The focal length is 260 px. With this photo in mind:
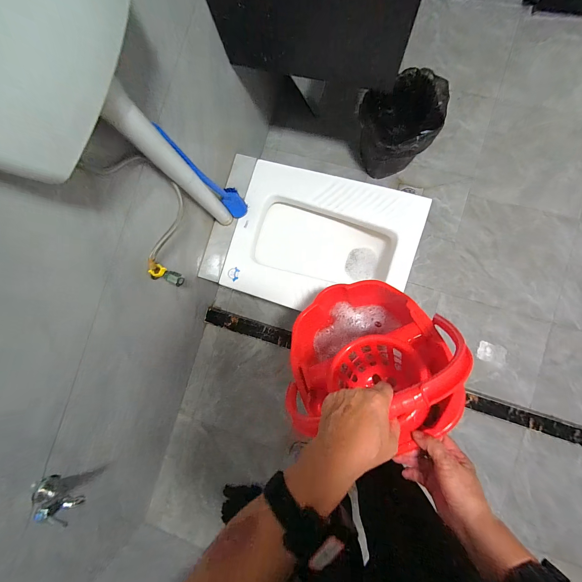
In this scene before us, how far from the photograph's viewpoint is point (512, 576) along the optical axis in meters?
0.284

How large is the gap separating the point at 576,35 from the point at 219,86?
1.409 m

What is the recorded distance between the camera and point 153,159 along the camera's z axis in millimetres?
522

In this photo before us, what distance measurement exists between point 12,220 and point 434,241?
1.196 m

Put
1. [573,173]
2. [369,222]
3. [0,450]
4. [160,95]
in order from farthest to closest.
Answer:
[573,173], [369,222], [160,95], [0,450]

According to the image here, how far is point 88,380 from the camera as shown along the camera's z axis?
589 millimetres

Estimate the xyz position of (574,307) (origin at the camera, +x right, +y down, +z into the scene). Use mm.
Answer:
(1078, 64, 1005)

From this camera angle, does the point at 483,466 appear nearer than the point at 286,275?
No

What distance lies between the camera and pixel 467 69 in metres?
1.191

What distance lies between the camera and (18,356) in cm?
44.6

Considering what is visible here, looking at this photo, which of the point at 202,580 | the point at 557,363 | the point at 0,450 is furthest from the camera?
the point at 557,363

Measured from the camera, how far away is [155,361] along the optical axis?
2.790 feet

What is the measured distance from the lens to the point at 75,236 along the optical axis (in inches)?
18.49

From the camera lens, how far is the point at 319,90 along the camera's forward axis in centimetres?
107.2

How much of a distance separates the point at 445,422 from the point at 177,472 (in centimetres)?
112.3

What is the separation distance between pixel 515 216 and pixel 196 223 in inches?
48.87

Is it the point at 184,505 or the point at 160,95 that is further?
the point at 184,505

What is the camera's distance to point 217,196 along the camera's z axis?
0.802 metres

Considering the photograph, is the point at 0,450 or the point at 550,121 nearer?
the point at 0,450

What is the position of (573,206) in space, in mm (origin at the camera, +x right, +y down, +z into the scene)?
(1079, -324, 1008)

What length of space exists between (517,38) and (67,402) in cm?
198.2

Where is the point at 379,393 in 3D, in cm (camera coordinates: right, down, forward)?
(10.5, 12.2, 31.5)

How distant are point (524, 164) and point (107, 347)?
5.116 feet
